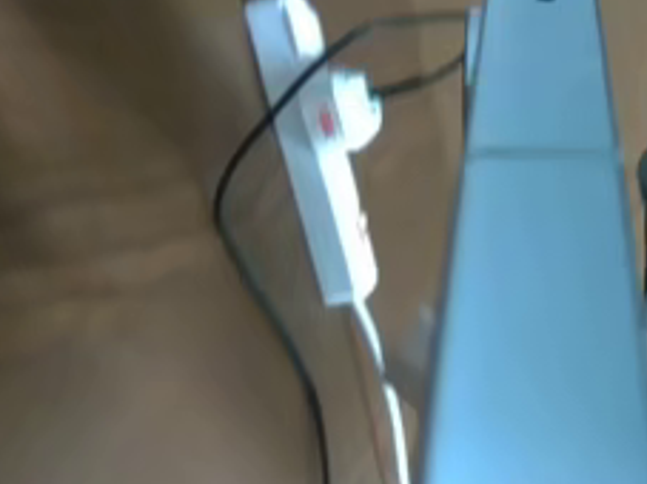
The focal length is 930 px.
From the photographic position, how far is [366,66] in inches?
32.77

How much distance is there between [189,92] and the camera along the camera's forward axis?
533mm

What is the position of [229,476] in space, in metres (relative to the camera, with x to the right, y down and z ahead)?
(-0.045, 0.120, 0.489)

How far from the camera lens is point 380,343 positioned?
0.73 meters

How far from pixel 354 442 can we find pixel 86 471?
0.28m

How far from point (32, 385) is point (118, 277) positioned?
0.08 meters

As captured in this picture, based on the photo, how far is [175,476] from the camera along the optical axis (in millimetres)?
445

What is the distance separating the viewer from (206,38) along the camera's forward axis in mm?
565

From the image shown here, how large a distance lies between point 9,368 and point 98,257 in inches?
2.96

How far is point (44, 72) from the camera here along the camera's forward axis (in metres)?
0.42

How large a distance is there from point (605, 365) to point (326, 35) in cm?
70.9

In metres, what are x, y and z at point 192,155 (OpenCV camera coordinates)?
(-0.067, -0.046, 0.523)

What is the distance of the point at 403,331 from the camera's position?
0.79 meters

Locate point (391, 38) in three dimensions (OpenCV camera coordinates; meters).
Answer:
(0.071, -0.204, 0.936)

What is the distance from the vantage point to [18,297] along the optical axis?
0.38 meters

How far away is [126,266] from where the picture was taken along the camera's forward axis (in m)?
0.45

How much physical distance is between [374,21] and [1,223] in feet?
1.91

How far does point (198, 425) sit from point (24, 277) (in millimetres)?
128
